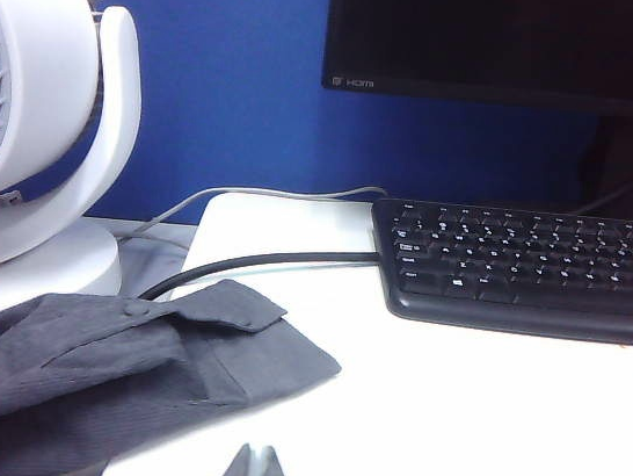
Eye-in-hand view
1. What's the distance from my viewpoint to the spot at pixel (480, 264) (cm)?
around 37.8 cm
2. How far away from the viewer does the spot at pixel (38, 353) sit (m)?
around 0.218 m
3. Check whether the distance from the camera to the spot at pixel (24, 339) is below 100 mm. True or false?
false
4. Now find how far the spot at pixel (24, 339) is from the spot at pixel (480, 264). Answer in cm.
around 28.8 cm
